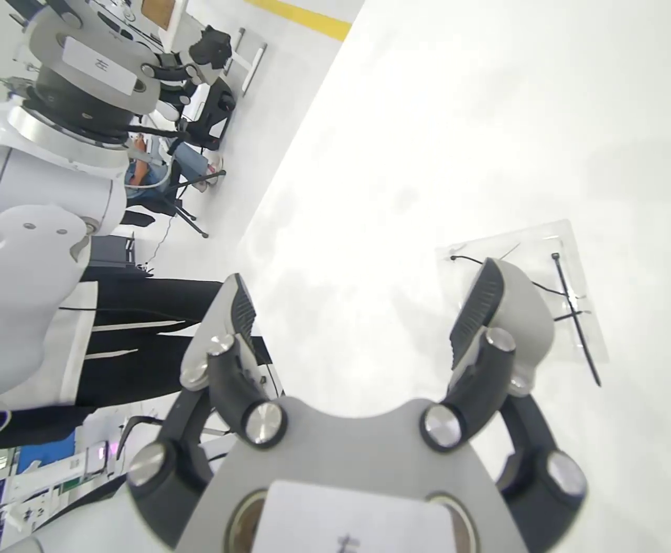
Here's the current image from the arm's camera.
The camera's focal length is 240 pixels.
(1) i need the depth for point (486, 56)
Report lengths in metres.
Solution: 0.241 metres
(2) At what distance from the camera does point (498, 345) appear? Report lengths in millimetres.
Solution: 73 millimetres
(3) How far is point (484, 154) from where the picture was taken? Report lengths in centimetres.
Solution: 23.1 centimetres
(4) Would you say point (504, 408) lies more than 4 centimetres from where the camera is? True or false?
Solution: True
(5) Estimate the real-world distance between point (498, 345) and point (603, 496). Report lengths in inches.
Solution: 7.8 inches
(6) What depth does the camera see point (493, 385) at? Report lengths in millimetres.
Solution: 66 millimetres
